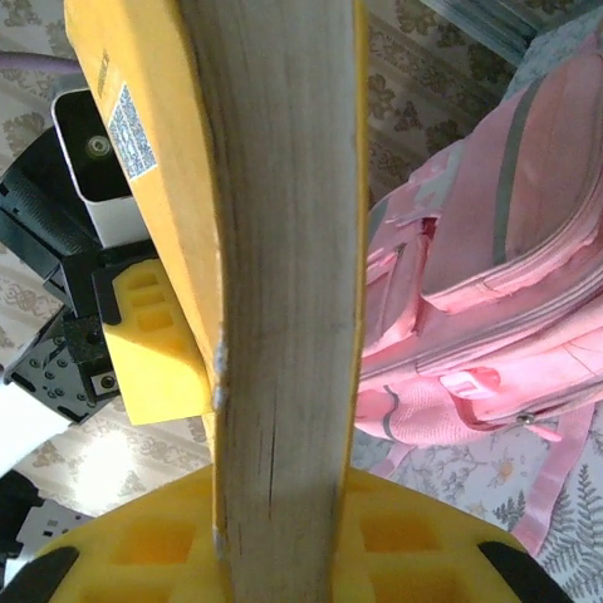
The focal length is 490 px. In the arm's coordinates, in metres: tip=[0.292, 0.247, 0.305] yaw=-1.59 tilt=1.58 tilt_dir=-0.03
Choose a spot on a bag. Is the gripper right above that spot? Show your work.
Bag: pixel (519, 251)
Going straight down, the gripper lands: right of the image
Gap right in the image ≈ 0.054 m (measured in the arm's xy plane; from this camera angle, the point appears left of the landing spot)
Gap up in the image ≈ 0.226 m
Image right, in the arm's axes = (cos(yaw), sin(yaw)) = (cos(-1.59), sin(-1.59)) = (-0.019, -1.000)
Image up, in the arm's axes = (-sin(yaw), cos(yaw)) = (1.000, -0.019)
Move = gap right × image right + gap up × image up = 0.054 × (-0.019, -1.000) + 0.226 × (1.000, -0.019) = (0.225, -0.058) m
Goal = tip + move = (0.292, 0.247) + (0.225, -0.058) = (0.517, 0.189) m
Length of the move = √(0.225² + (-0.058)²) = 0.232 m
Lined up (within 0.02 m)? 0.232 ≥ 0.02, so no
